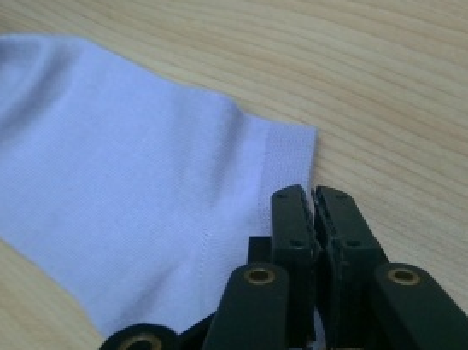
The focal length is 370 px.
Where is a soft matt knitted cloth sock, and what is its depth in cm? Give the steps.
Position in the image: (110, 163)
Edge pixels: (61, 283), (144, 70)
Size in pixels = sqrt((144 - 61)^2 + (283 - 70)^2) = 229 px
Physical size ≈ 8.7 cm
Depth = focal length * physical size / size in pixels = 370 * 8.7 / 229 = 14.1 cm
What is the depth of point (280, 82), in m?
0.144
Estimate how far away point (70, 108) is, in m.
0.145
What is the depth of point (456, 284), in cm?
10.7
